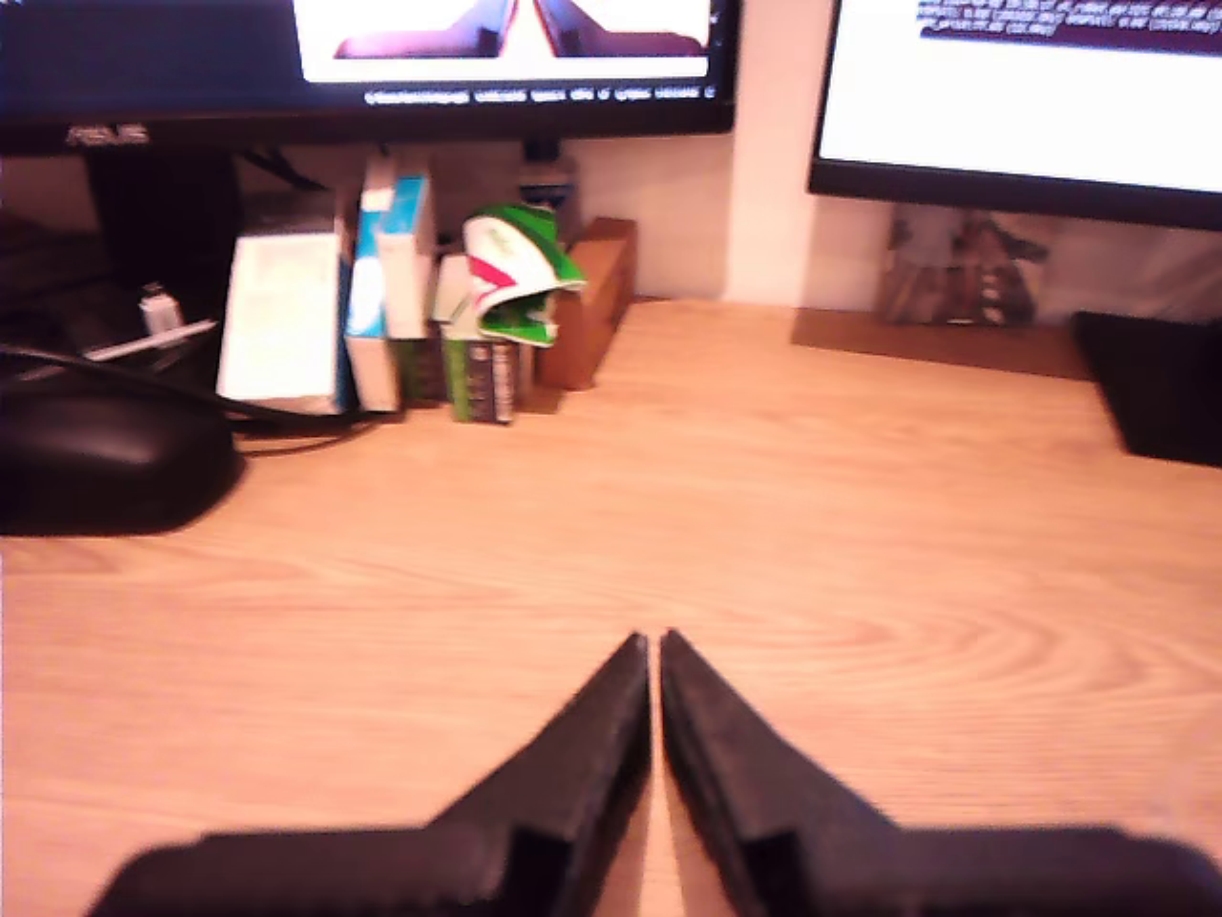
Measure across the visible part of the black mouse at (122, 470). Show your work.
True size ≈ 6.3 cm
Edge pixels: (122, 388), (122, 533)
Size in pixels = 533 - 388 = 145 px
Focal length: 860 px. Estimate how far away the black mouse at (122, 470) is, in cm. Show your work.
Depth = focal length × true size / size in pixels = 860 × 6.3 / 145 = 37.4 cm
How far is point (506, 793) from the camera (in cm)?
8.6
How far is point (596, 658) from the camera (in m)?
0.311
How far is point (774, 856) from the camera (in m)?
0.064
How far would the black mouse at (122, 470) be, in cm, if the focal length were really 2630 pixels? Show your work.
Depth = focal length × true size / size in pixels = 2630 × 6.3 / 145 = 114.3 cm
